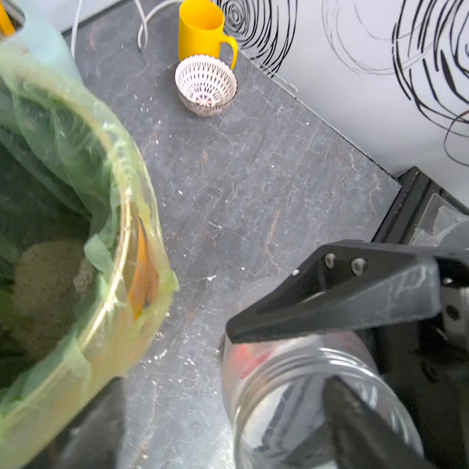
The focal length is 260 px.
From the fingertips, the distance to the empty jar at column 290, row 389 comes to 24 millimeters.
